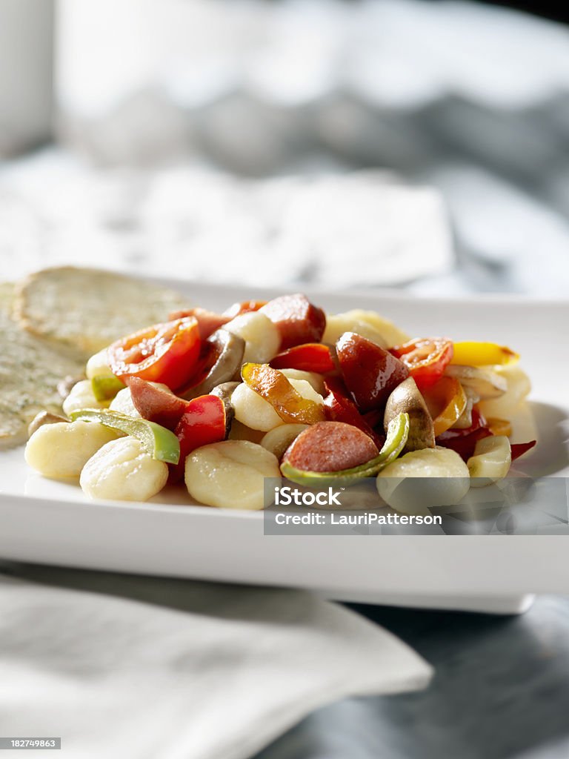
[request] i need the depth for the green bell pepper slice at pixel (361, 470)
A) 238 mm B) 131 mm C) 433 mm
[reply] C) 433 mm
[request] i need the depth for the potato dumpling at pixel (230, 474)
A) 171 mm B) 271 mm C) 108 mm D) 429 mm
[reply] D) 429 mm
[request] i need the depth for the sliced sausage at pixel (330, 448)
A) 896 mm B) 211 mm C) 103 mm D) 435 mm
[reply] D) 435 mm
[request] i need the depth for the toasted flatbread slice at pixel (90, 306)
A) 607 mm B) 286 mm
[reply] A) 607 mm
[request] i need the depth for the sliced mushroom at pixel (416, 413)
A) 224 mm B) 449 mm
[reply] B) 449 mm
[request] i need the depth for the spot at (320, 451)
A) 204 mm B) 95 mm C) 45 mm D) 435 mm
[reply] D) 435 mm
